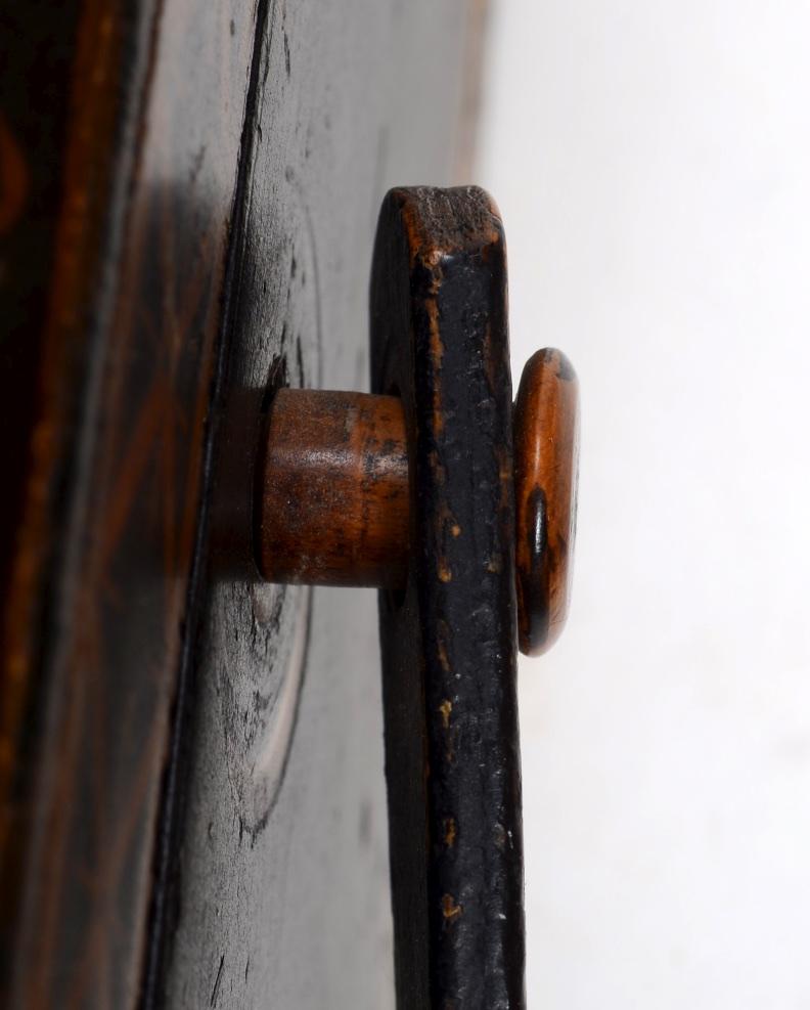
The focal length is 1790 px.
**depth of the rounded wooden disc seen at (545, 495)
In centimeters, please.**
18 centimeters.

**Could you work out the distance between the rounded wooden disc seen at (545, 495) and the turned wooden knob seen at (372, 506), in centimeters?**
2 centimeters.

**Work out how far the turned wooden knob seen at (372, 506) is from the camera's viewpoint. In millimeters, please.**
190 millimeters.

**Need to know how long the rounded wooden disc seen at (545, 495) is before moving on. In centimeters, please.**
3 centimeters.

